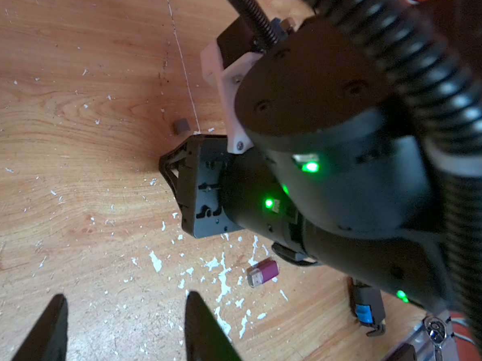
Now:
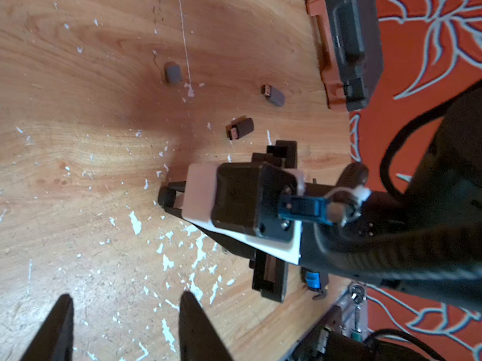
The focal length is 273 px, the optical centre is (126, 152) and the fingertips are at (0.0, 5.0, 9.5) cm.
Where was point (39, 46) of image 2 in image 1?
[65, 126]
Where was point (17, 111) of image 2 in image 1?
[51, 178]
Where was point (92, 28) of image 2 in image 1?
[106, 102]
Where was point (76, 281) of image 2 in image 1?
[105, 315]
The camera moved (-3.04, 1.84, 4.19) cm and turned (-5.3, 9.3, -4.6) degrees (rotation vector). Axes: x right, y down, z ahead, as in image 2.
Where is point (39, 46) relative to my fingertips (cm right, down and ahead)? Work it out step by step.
Same point in image 1: (65, 126)
Lens distortion: small, but non-square pixels can throw off triangulation
Depth by eye ≈ 19.0 cm
Right of the camera ≈ -6.1 cm
Down from the camera ≈ -6.9 cm
From the fingertips = (right, down, depth) - fingertips = (-6.1, -6.9, 19.0) - (0.0, 5.0, 9.5) = (-6.1, -11.9, 9.5) cm
Would closing now pinch that exact spot? no
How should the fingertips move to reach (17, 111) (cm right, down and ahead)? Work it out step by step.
Same point in image 1: (51, 178)
Lens distortion: small, but non-square pixels can throw off triangulation
Depth by eye ≈ 18.0 cm
Right of the camera = (x - centre x) · depth / focal length = (17 - 126) · 18.0 / 273 = -7.2 cm
Down from the camera = (y - centre y) · depth / focal length = (111 - 152) · 18.0 / 273 = -2.7 cm
From the fingertips = (right, down, depth) - fingertips = (-7.2, -2.7, 18.0) - (0.0, 5.0, 9.5) = (-7.2, -7.7, 8.5) cm
Would closing now pinch that exact spot? no
